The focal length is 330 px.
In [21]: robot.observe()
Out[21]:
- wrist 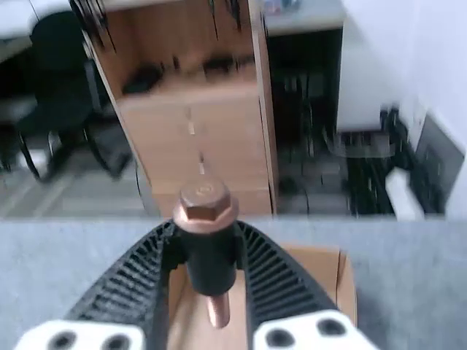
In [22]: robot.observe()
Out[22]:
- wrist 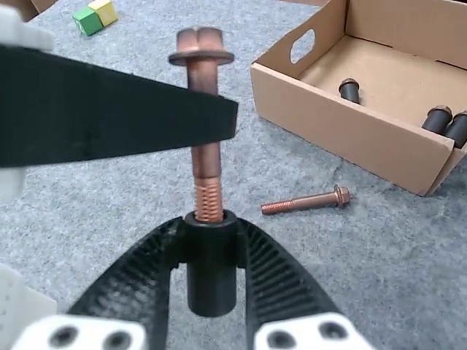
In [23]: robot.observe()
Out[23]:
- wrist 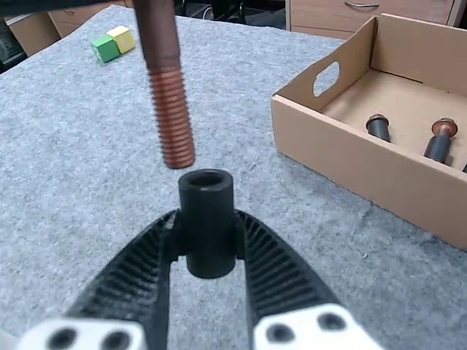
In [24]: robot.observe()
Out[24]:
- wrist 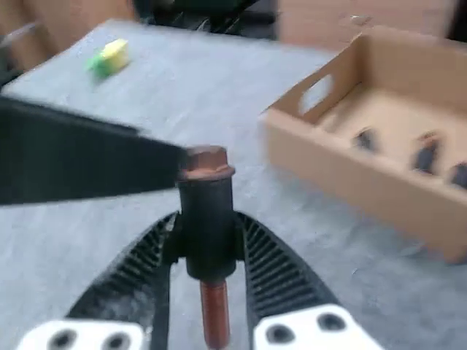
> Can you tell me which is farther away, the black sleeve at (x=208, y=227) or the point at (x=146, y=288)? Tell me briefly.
Farther: the black sleeve at (x=208, y=227)
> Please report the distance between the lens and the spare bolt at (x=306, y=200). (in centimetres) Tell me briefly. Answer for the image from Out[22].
Depth: 27.3 centimetres.
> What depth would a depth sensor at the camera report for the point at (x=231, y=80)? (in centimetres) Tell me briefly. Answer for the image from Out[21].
Approximately 105.1 centimetres.
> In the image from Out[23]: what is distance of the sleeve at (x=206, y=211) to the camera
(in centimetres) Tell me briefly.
I'd say 11.6 centimetres.
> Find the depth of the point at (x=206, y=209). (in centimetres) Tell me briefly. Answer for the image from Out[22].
12.1 centimetres, roughly.
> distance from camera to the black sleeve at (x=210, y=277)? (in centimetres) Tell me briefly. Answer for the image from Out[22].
I'd say 12.3 centimetres.
